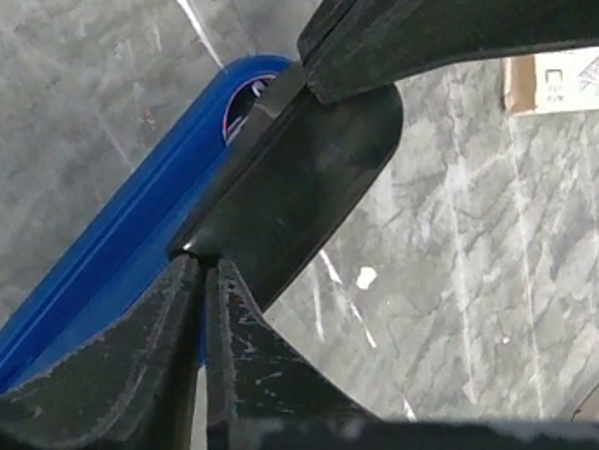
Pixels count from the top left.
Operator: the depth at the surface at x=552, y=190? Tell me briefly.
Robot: Measured from the camera, the surface at x=552, y=190 is 26.5cm away.
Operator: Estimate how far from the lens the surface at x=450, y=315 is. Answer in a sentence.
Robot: From the viewpoint of this photo, the surface at x=450, y=315 is 24.5cm away.
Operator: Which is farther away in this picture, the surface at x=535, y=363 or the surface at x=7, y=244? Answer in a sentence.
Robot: From the camera's viewpoint, the farther of the surface at x=535, y=363 and the surface at x=7, y=244 is the surface at x=535, y=363.
